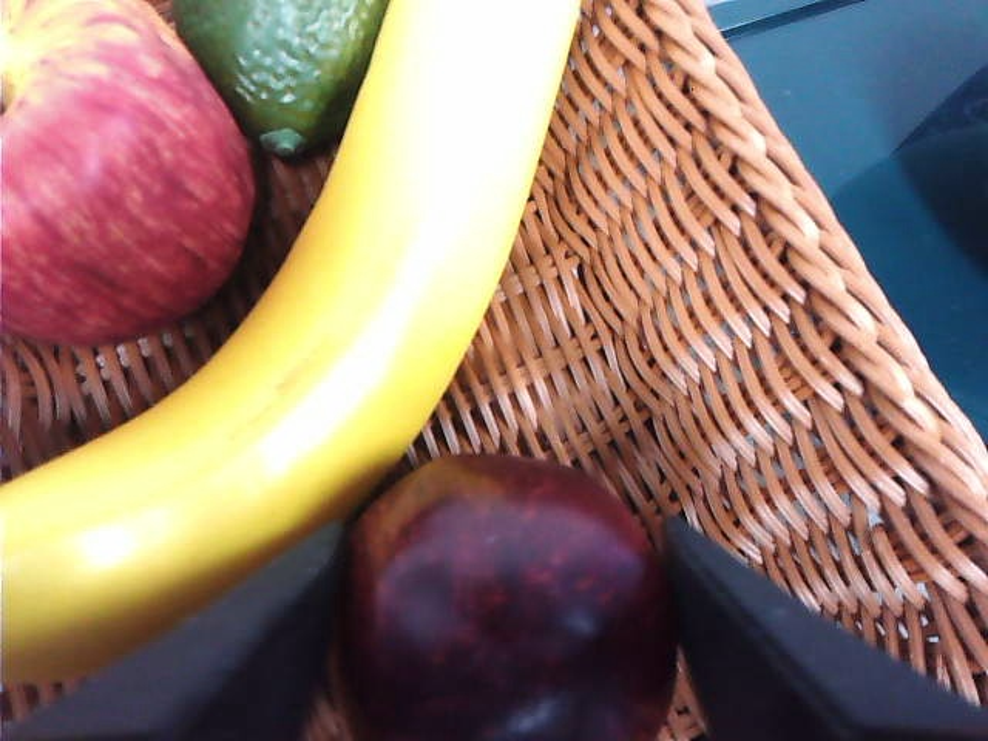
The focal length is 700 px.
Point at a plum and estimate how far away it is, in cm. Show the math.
Pixel: (508, 593)
Opposite edges: (345, 597), (669, 597)
Size in the image = 669 − 345 = 324 px
True size ≈ 4.9 cm
Distance = focal length × true size / size in the image = 700 × 4.9 / 324 = 10.6 cm
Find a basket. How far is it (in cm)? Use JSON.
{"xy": [726, 355], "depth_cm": 15.2}
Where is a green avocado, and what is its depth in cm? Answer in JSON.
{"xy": [286, 53], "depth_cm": 15.0}
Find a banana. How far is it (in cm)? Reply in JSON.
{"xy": [357, 341], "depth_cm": 12.9}
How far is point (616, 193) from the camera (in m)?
0.169
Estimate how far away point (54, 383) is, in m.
0.163
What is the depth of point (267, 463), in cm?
12.1
